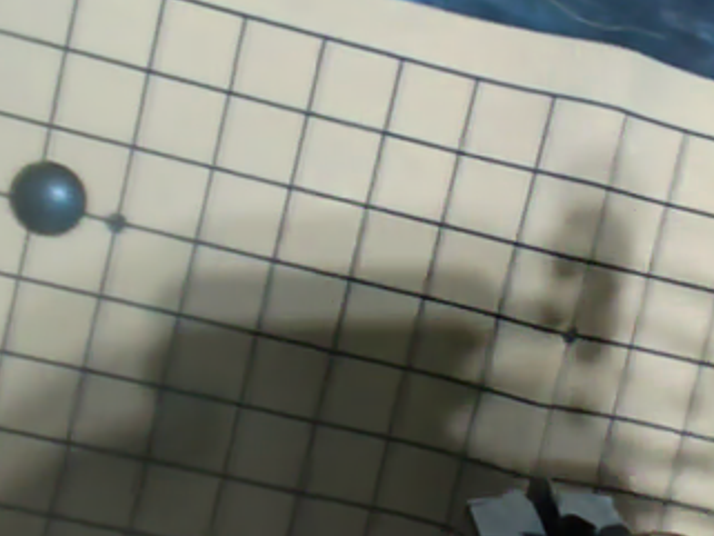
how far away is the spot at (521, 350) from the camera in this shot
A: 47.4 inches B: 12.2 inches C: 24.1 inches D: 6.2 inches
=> B: 12.2 inches
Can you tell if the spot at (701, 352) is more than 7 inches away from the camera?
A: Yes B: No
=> A: Yes
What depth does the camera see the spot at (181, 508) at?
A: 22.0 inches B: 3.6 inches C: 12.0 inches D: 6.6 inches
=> C: 12.0 inches
